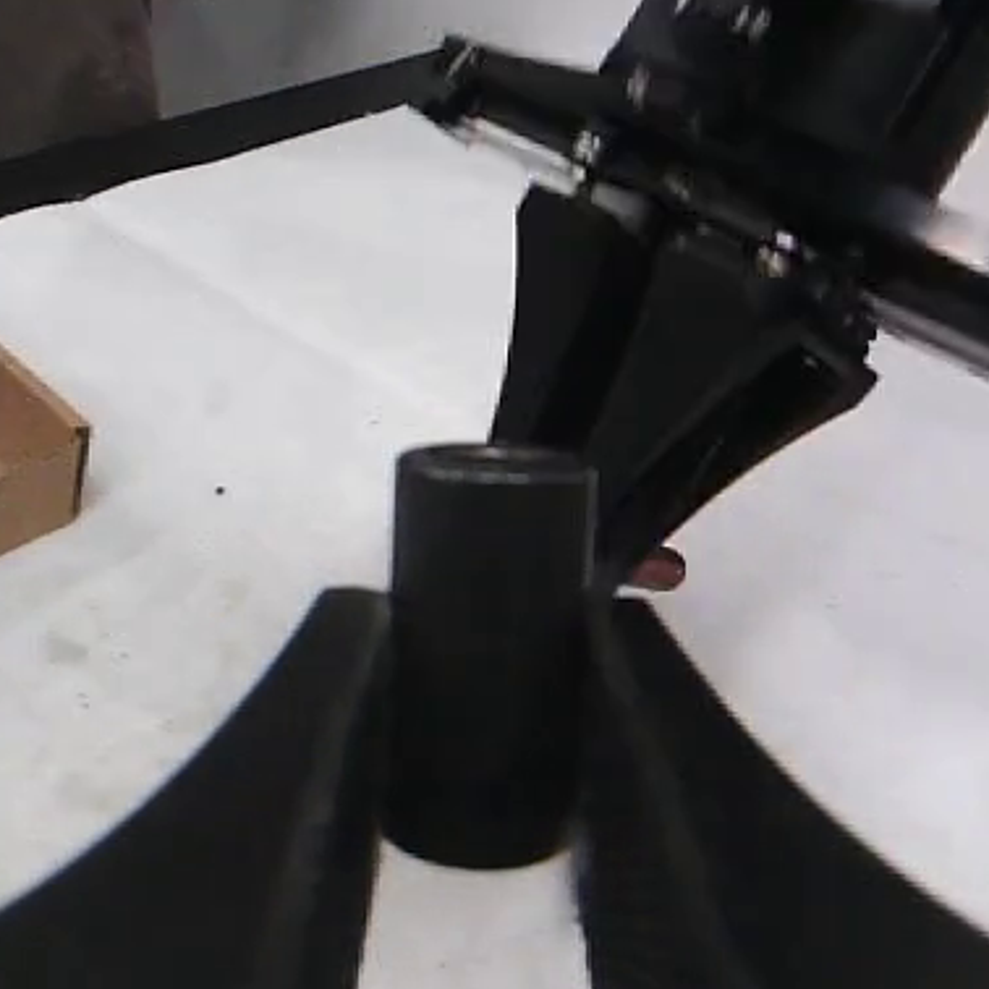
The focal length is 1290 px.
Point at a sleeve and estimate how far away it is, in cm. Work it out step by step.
Position in the image: (495, 610)
Edges: (481, 870), (498, 446)
Size in pixels = √((498 - 481)² + (870 - 446)²) = 424 px
Physical size ≈ 3.6 cm
Depth = focal length × physical size / size in pixels = 1290 × 3.6 / 424 = 11.0 cm
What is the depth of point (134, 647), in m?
0.415
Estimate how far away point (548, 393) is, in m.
0.226
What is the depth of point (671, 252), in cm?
20.9
